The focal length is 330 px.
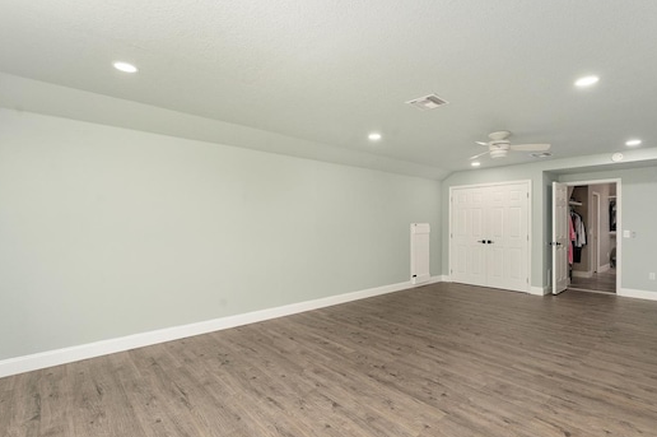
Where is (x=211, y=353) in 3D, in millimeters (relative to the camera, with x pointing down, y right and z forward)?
(1471, -1250, 3617)

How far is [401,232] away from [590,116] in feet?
12.8

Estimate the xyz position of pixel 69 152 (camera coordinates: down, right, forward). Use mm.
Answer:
(-674, -2648, 3583)

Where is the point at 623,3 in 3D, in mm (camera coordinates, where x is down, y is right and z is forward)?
(-1176, 1619, 1744)

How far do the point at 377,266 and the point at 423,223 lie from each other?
1.72m

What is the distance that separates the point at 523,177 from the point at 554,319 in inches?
118

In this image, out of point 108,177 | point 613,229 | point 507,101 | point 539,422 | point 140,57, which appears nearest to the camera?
point 539,422

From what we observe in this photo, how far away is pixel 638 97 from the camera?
3.02 meters

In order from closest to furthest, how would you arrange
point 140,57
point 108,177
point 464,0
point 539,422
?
point 464,0
point 539,422
point 140,57
point 108,177

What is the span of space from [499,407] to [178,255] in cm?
376

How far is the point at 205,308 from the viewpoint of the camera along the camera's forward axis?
14.3 feet

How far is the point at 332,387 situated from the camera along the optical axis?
9.10ft

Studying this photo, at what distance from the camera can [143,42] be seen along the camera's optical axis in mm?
2350

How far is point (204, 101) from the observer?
3.42 m

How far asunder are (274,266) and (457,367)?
292 centimetres

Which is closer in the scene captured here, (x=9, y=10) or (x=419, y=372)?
(x=9, y=10)

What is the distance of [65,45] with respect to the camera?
7.93ft

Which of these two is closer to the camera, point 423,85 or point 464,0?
point 464,0

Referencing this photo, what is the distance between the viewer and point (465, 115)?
364cm

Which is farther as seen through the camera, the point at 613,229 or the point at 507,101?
the point at 613,229

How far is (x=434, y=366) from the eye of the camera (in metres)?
3.13

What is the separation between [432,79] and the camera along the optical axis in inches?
109

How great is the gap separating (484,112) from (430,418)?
3030mm
